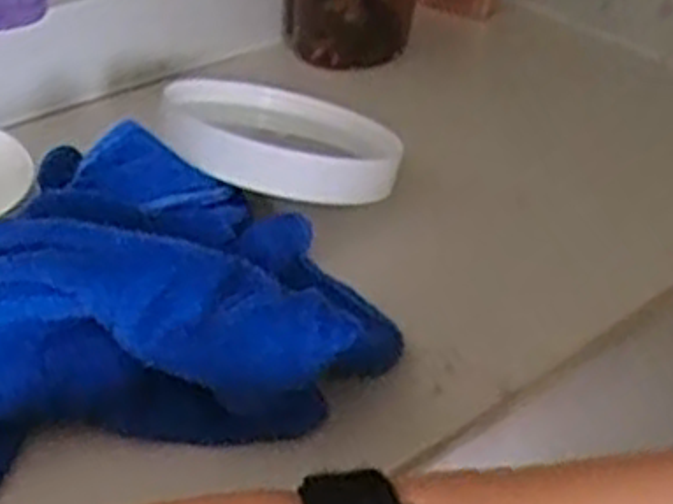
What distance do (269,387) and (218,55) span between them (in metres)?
0.295

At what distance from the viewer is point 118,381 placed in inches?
13.11

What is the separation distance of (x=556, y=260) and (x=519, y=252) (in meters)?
0.021

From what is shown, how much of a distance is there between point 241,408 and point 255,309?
0.031 metres

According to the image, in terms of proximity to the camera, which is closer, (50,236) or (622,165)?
(50,236)

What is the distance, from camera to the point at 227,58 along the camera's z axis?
59.8 centimetres

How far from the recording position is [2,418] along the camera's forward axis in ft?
1.066

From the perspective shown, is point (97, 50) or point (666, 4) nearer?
point (97, 50)

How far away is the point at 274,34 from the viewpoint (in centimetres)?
61.3

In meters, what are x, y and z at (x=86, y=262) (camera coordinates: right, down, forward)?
(-0.077, 0.003, 0.345)

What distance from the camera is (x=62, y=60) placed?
52.1 centimetres

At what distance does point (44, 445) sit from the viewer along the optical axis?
13.26 inches

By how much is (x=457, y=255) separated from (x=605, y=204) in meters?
0.109

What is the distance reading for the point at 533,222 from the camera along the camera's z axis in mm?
531

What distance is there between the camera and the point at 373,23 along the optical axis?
23.29 inches

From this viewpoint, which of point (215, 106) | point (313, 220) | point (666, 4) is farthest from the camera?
point (666, 4)

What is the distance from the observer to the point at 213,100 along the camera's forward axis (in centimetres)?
49.7

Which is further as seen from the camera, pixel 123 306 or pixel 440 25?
pixel 440 25

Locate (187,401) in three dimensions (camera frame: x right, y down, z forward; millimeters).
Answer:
(-45, 45, 339)

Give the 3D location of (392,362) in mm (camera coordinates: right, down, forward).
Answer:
(20, 39, 395)

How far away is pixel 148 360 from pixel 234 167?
13.2 cm

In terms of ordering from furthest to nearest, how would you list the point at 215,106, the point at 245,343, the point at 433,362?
the point at 215,106 > the point at 433,362 > the point at 245,343

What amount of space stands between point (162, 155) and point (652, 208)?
0.266 metres
